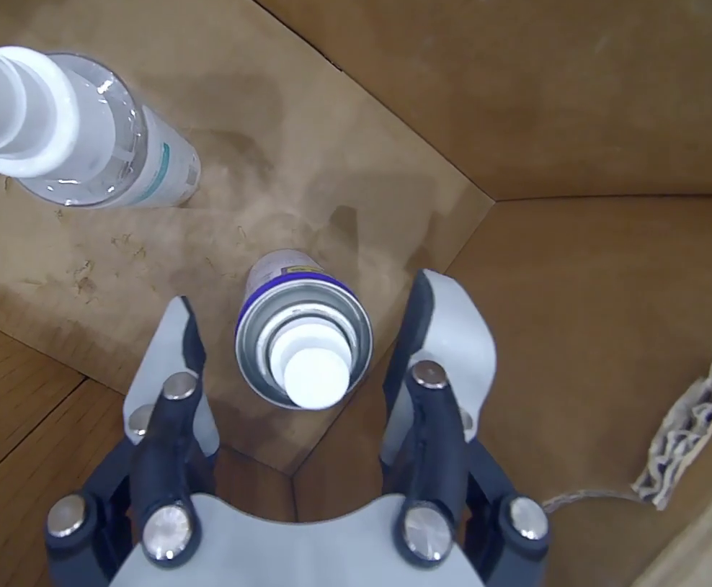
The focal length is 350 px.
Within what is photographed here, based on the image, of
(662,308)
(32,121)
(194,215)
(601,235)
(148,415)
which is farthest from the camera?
(194,215)

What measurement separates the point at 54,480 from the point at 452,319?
0.561 ft

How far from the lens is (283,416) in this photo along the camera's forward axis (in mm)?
220

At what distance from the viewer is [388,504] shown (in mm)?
68

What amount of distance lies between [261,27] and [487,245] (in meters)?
0.166

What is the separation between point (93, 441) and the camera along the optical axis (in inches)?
6.27

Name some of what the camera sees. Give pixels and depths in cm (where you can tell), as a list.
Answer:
- box (585, 79): 9.3 cm
- clear bottle (101, 144)
- standing spray can (303, 342): 9.4 cm

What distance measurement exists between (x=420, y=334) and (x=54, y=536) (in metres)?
0.091

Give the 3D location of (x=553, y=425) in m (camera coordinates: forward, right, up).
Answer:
(0.122, 0.064, -0.044)

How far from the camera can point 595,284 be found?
0.134 m

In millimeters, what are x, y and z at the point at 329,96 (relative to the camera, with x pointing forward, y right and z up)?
(176, -14, 103)

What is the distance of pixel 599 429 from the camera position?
110 millimetres

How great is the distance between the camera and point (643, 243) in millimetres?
125

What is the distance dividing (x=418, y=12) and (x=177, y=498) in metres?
0.143

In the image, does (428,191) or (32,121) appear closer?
(32,121)

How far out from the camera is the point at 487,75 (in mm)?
115

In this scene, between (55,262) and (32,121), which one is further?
(55,262)

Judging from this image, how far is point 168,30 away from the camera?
149 millimetres
